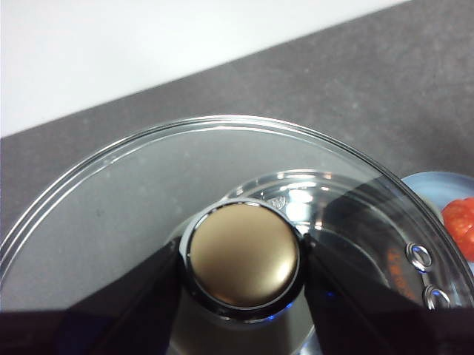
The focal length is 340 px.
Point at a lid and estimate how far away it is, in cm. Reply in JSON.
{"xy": [115, 207], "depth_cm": 18.1}
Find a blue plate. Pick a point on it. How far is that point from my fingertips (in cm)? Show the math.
Where the fingertips would meet: at (245, 258), depth ≈ 12.3 cm
Blue plate: at (438, 186), depth ≈ 51.2 cm
Forward = object depth − fingertip depth = 51.2 − 12.3 = 38.9 cm
Right of the fingertips ≈ 29.6 cm
Down from the fingertips ≈ -1.7 cm
Total distance = √(forward² + right² + down²) = √(38.9² + 29.6² + (-1.7)²) = 48.9 cm
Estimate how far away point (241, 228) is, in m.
0.113
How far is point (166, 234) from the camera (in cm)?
18.5
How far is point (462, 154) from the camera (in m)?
0.562
